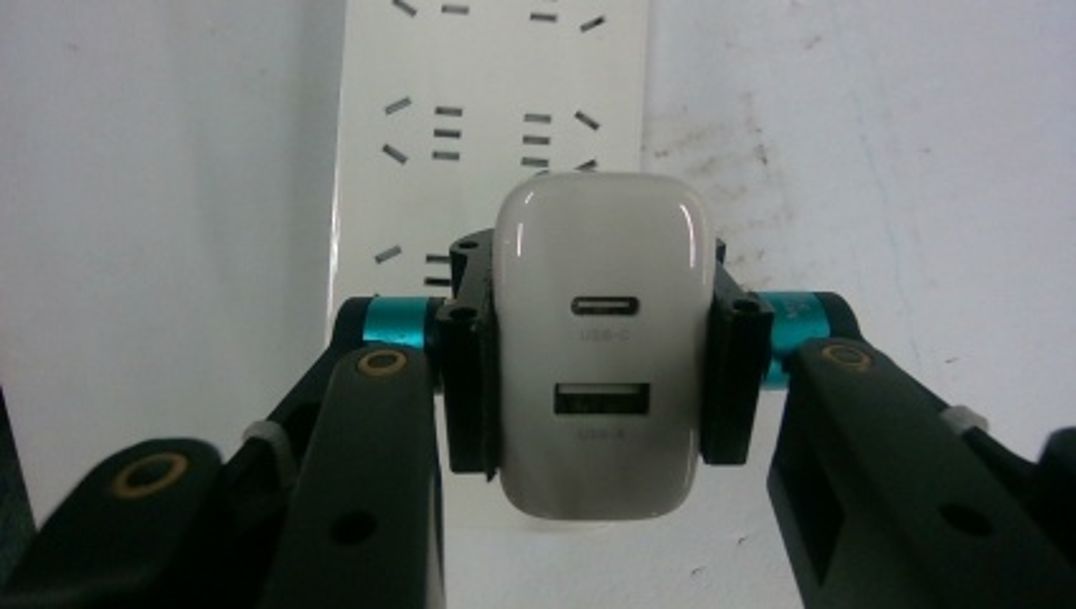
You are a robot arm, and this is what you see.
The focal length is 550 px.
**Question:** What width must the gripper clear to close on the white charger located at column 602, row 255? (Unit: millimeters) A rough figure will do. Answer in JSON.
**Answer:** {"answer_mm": 34}

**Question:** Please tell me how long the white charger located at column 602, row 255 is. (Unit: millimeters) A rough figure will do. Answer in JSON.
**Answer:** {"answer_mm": 60}

